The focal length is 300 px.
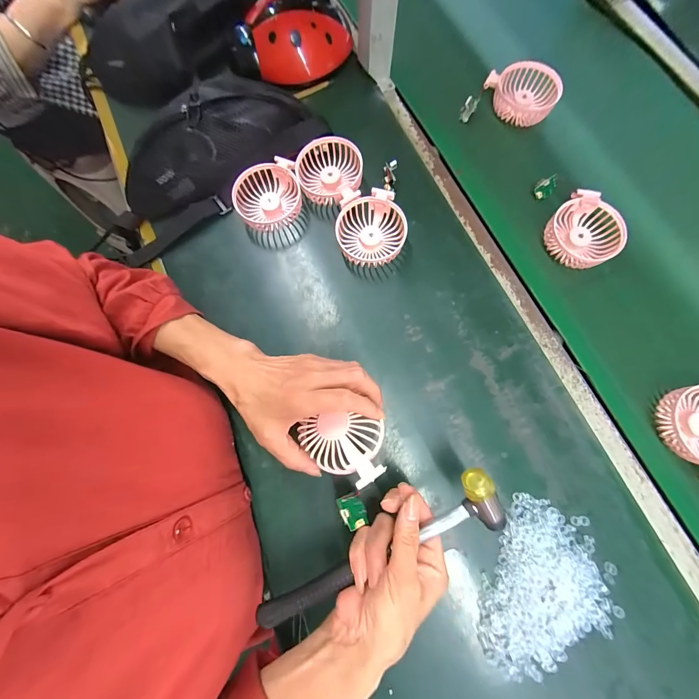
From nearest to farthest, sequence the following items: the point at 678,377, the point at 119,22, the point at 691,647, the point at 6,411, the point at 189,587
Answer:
1. the point at 6,411
2. the point at 189,587
3. the point at 691,647
4. the point at 678,377
5. the point at 119,22

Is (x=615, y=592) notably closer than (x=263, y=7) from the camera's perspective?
Yes

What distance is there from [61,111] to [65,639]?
0.936m

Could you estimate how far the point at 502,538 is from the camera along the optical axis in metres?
0.318

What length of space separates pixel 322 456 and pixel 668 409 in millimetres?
395

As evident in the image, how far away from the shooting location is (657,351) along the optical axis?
0.362 m

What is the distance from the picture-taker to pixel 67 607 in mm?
157

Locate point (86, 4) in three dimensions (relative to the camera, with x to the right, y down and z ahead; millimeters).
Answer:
(-428, -562, 481)

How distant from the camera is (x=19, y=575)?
0.144m

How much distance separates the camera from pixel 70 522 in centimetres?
16.8

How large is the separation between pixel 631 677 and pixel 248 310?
55.5cm

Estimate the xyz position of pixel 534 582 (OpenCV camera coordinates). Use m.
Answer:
(0.189, 0.238, 0.301)

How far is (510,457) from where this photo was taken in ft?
1.111

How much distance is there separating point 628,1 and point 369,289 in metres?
0.676

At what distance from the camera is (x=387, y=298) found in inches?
15.07

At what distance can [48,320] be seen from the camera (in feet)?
0.731

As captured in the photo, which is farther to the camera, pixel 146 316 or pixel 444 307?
pixel 444 307

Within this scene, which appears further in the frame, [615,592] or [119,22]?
[119,22]

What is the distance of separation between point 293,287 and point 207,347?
13.6cm

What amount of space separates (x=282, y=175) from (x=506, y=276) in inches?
13.14

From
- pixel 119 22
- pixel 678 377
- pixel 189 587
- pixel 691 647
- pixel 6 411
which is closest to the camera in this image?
pixel 6 411

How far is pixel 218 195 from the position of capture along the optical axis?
0.422 metres

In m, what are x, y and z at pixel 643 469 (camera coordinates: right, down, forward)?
(0.333, 0.136, 0.335)
